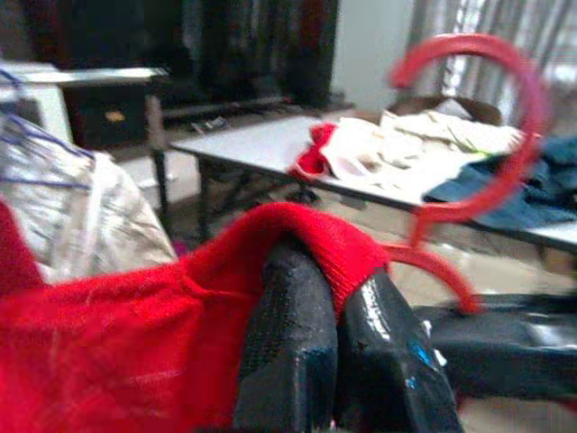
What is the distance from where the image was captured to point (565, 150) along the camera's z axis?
0.64 meters

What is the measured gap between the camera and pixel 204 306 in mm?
104

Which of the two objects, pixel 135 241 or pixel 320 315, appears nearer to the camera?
pixel 320 315

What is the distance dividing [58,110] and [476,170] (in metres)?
1.08

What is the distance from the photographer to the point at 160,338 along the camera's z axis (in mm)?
109

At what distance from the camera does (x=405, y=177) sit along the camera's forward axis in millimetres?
779

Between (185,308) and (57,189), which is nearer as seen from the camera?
(185,308)

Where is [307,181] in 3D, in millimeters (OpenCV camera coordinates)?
(38, -77, 775)

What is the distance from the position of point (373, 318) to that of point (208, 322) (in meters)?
0.06

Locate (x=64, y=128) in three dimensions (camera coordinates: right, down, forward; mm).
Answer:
(-646, -258, 1035)

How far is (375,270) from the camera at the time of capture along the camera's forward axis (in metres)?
0.07

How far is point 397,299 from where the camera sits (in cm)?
6.6

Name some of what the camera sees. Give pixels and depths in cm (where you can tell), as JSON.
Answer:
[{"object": "hook", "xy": [532, 99]}, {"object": "red cloth", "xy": [135, 334], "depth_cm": 11.4}]

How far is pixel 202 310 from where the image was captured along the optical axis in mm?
104

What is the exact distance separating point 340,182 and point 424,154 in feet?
0.81

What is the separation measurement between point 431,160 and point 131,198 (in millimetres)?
657

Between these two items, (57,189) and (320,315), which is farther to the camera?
(57,189)

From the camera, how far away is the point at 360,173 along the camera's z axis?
0.80 meters
